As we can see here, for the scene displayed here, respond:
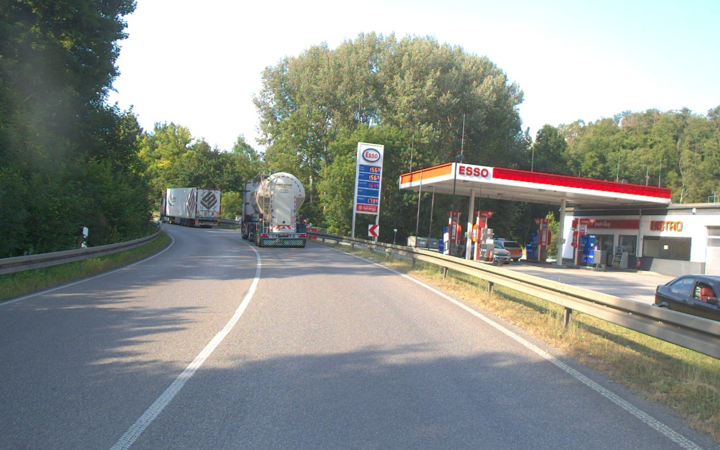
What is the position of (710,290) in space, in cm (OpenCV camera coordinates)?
(754, 135, 1369)

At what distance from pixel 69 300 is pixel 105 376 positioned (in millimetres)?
6437

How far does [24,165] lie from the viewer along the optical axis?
22.1m

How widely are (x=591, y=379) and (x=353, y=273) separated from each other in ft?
41.9

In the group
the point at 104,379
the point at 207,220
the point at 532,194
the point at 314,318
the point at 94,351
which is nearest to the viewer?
the point at 104,379

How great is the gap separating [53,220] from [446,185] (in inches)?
1053

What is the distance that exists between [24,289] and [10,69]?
17.9 m

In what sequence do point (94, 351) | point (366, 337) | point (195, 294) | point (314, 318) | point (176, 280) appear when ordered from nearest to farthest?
point (94, 351), point (366, 337), point (314, 318), point (195, 294), point (176, 280)

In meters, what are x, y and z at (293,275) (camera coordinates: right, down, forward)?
(-1.84, 1.34, 17.80)

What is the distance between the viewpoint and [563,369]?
6833mm

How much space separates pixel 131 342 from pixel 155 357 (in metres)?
1.07

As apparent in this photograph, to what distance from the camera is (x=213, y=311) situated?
10.7m

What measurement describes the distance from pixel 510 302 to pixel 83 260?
39.7ft

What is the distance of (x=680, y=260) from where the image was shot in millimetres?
40135

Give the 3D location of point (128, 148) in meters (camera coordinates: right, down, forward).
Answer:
(-12.82, -4.02, 35.65)

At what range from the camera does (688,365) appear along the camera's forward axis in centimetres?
734

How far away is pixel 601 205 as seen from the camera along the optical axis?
48.2m

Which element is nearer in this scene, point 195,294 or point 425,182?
point 195,294

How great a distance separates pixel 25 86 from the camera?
105ft

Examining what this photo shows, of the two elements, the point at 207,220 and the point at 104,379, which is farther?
the point at 207,220

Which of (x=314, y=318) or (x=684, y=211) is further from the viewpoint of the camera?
(x=684, y=211)

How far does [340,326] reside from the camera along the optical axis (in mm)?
9504

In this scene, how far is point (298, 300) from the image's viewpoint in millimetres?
12535
